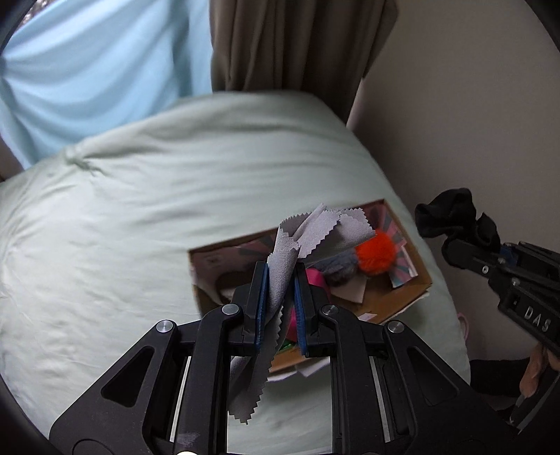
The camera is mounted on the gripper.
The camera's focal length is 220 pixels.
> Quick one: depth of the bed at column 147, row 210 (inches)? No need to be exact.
16 inches
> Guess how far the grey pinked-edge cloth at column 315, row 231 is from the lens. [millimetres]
128 millimetres
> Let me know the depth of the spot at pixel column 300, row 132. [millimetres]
555 millimetres
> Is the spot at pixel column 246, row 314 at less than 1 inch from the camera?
nope
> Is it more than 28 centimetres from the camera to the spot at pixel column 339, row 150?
yep
